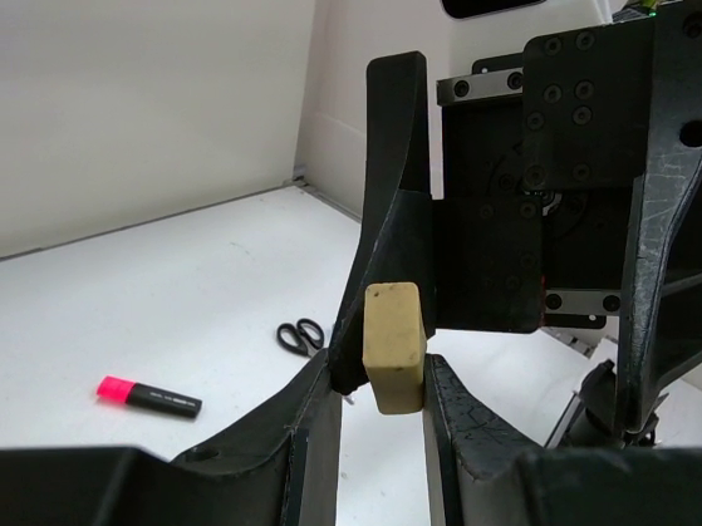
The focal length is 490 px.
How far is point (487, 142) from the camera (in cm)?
18.7
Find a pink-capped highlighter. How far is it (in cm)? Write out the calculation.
Position in the image: (116, 389)
Edges: (99, 386), (199, 411)
Apparent span = sqrt((199 - 99)**2 + (411 - 386)**2) = 103 px
Actual span ~ 10.7 cm
Depth = focal length * actual span / apparent span = 490 * 10.7 / 103 = 50.9 cm
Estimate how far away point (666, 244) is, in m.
0.11
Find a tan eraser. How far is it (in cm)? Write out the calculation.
Position in the image: (394, 339)
Edges: (363, 348), (425, 348)
Apparent span = 425 - 363 = 62 px
Actual span ~ 1.4 cm
Depth = focal length * actual span / apparent span = 490 * 1.4 / 62 = 11.1 cm
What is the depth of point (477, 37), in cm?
18.2
